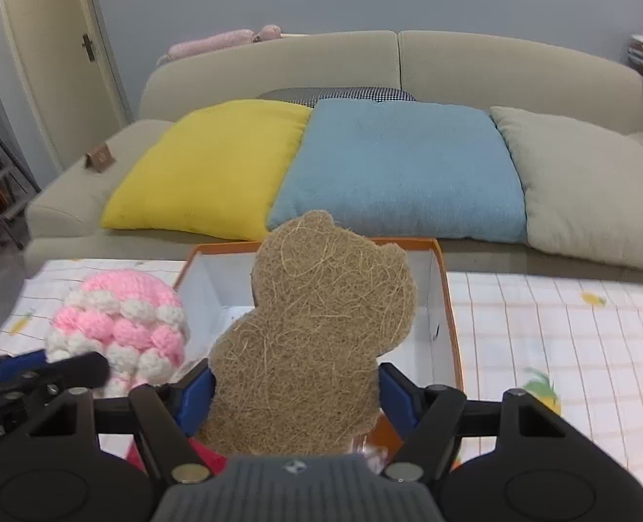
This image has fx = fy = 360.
What is the distance between the camera and the spot at pixel column 180, row 134 in metres? Answer in JSON.
=> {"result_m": 0.780}
Measure the orange box located at column 444, row 305 to the lemon-print checked cloth located at column 570, row 343, straight line. (in metres) Answer in JSON.
=> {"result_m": 0.229}
Camera distance of the orange box located at column 444, row 305 in metres? Answer in JSON.
=> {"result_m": 0.341}
What's the depth of the lemon-print checked cloth located at column 570, row 343 in this frame in metres? Answer in JSON.
=> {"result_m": 0.394}
